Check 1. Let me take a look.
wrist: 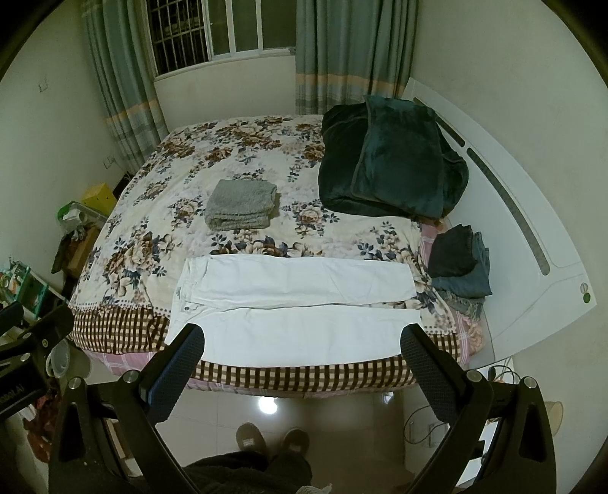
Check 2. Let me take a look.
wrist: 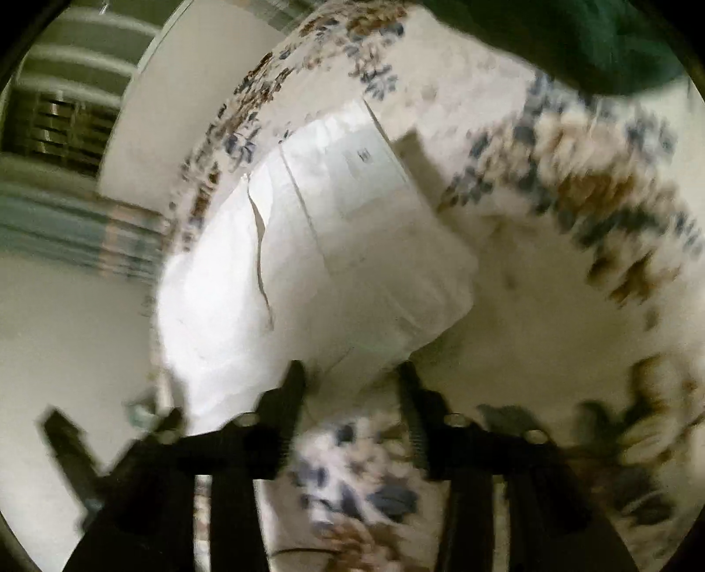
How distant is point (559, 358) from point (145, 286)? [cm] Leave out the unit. 252
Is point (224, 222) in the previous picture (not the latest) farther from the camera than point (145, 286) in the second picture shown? No.
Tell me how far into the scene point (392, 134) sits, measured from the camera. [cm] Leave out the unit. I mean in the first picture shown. 95
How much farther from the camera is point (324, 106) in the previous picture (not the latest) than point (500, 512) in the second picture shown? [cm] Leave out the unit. 166
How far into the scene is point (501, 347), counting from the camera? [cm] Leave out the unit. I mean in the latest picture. 12
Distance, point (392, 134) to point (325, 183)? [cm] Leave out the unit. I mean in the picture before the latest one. 42
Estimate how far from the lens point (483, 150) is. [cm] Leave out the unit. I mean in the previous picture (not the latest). 80
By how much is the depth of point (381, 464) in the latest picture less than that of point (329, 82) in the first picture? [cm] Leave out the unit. 141
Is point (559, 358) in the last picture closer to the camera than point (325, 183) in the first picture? Yes.
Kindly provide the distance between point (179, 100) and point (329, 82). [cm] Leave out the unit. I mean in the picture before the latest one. 143
